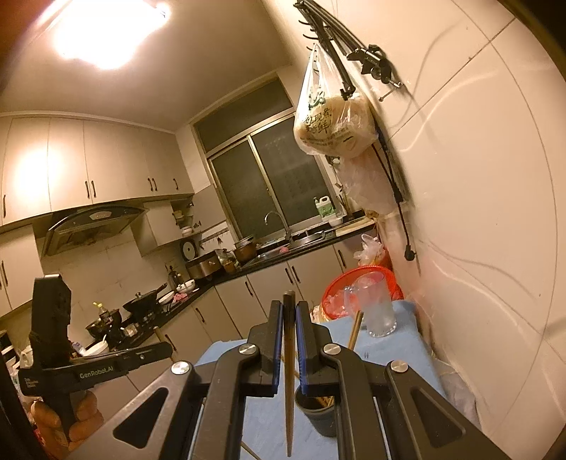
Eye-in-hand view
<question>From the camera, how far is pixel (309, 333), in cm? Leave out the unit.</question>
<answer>9</answer>
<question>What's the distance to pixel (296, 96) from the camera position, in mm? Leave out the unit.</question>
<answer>1784</answer>
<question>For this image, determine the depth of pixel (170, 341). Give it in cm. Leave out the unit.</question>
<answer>118</answer>
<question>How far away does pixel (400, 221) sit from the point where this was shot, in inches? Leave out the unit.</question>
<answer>28</answer>
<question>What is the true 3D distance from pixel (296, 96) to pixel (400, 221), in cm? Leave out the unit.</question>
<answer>182</answer>
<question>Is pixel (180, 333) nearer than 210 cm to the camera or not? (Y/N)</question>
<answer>Y</answer>
